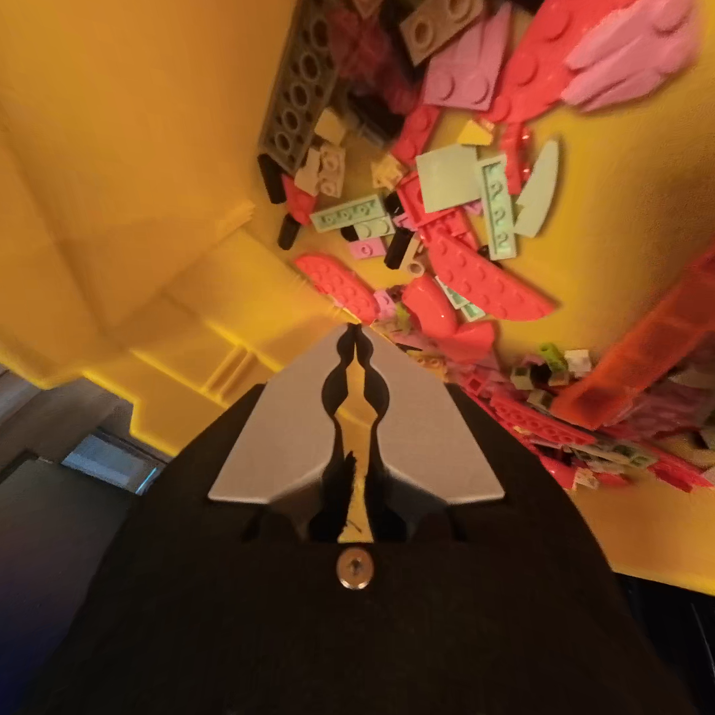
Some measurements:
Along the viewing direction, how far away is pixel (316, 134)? About 102 millimetres.
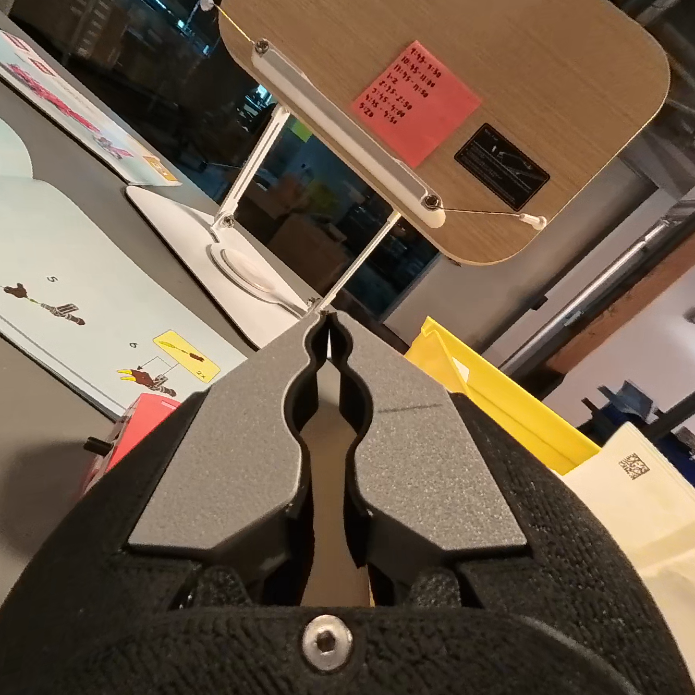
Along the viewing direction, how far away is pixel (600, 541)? About 66 millimetres.
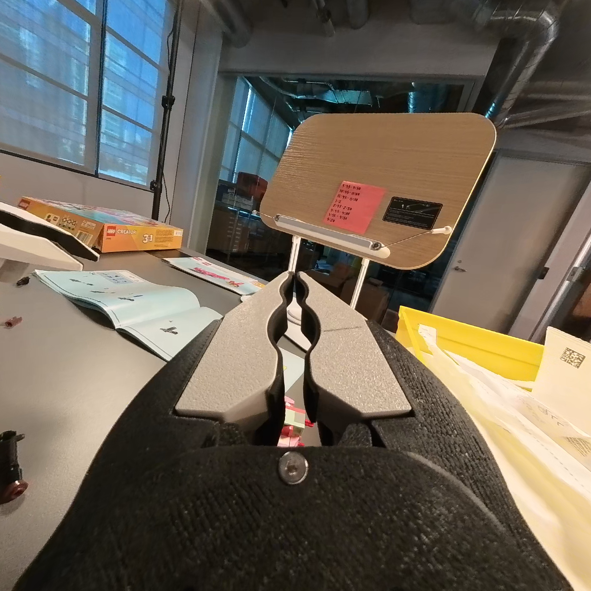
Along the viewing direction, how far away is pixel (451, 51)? About 2124 millimetres.
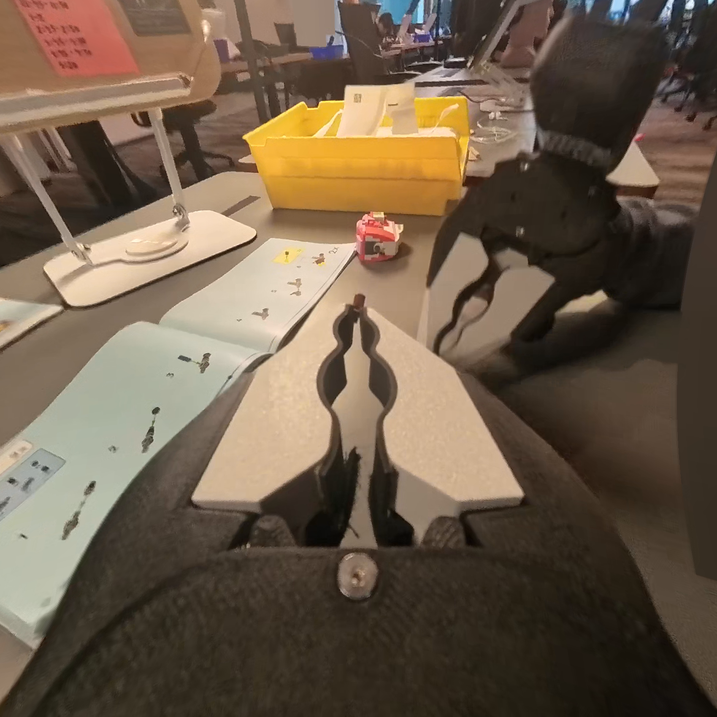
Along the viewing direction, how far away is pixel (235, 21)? About 4562 millimetres.
